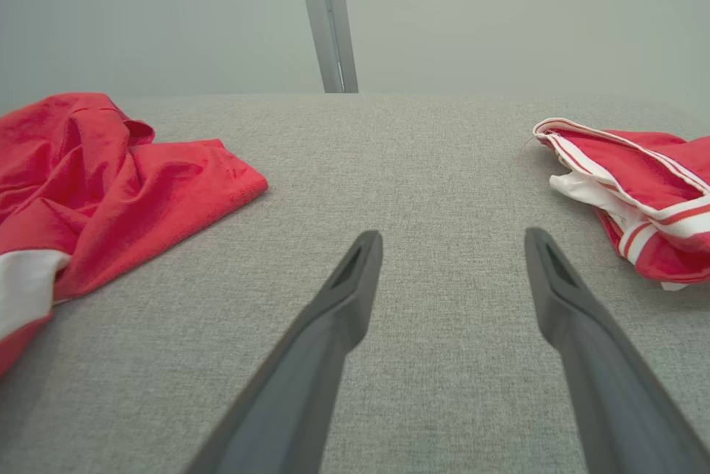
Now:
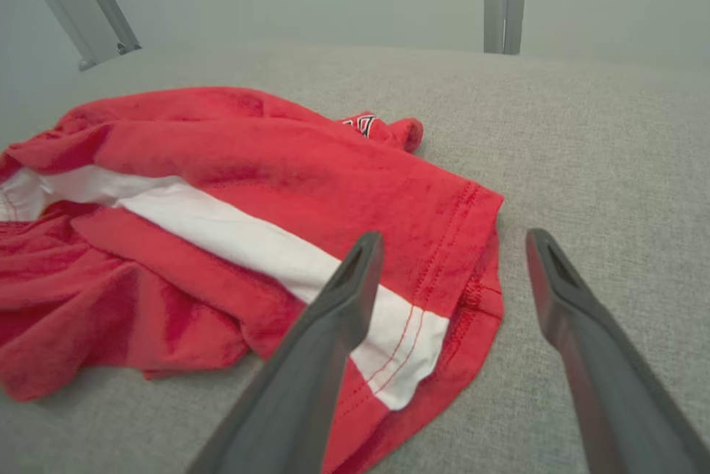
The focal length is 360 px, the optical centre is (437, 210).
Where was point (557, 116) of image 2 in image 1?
[346, 137]
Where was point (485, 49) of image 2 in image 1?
[325, 89]
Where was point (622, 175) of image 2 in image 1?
[386, 173]
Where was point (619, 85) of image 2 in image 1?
[403, 109]
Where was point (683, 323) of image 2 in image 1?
[408, 263]
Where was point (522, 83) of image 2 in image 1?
[325, 114]
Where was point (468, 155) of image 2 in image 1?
[264, 175]
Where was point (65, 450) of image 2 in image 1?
out of view
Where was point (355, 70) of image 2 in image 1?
[171, 118]
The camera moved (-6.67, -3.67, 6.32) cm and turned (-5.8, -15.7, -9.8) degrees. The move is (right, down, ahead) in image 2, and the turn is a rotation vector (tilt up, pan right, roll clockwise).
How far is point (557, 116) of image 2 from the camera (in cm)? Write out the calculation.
In image 1: (346, 137)
Lens distortion: small
With the camera's turn undone = (346, 137) rotated by (5.8, 15.7, 9.8) degrees = (462, 94)
Shift in x = 462 − 557 = -95 px
Pixels from centre = 462 − 437 = 25 px
Depth = (focal length × move right − pixels from centre × move ahead) ÷ shift = (360 × (-6.67) − 25 × 6.32) ÷ (-95) = (-2401.2 − 158) ÷ (-95) = -2559.2 ÷ (-95) = 26.9 cm
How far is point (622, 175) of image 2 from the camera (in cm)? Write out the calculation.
In image 1: (386, 173)
Lens distortion: small
With the camera's turn undone = (386, 173) rotated by (5.8, 15.7, 9.8) degrees = (495, 136)
Shift in x = 495 − 622 = -127 px
Pixels from centre = 495 − 437 = 58 px
Depth = (focal length × move right − pixels from centre × move ahead) ÷ shift = (360 × (-6.67) − 58 × 6.32) ÷ (-127) = (-2401.2 − 366.56) ÷ (-127) = -2767.76 ÷ (-127) = 21.8 cm
